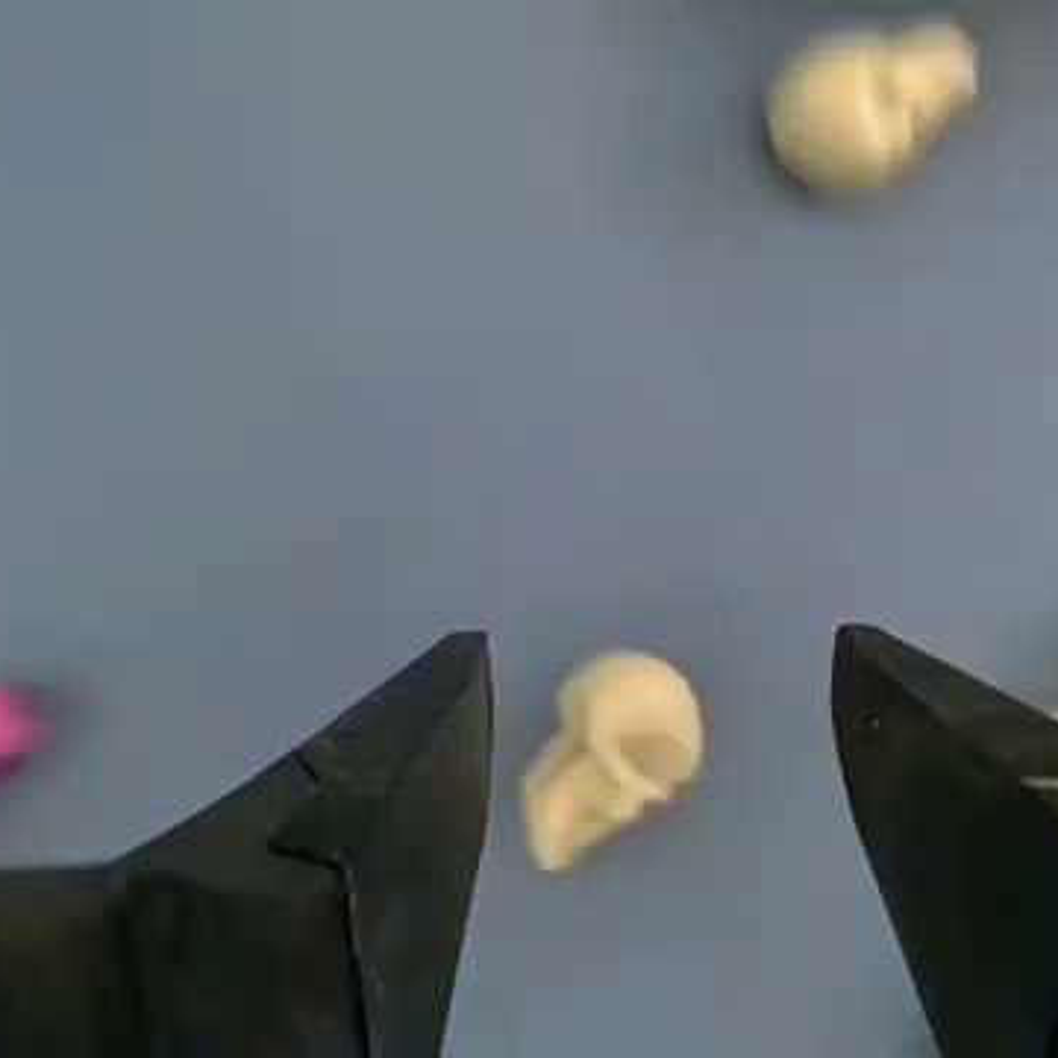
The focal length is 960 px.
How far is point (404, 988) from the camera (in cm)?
7.0
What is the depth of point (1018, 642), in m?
0.163
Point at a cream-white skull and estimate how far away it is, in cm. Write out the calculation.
Location: (621, 753)
Opposite edges: (528, 800), (690, 689)
Size in pixels = √((690 − 528)² + (800 − 689)²) = 196 px
True size ≈ 3.0 cm
Distance = focal length × true size / size in pixels = 960 × 3.0 / 196 = 14.7 cm
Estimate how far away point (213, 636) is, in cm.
14.3
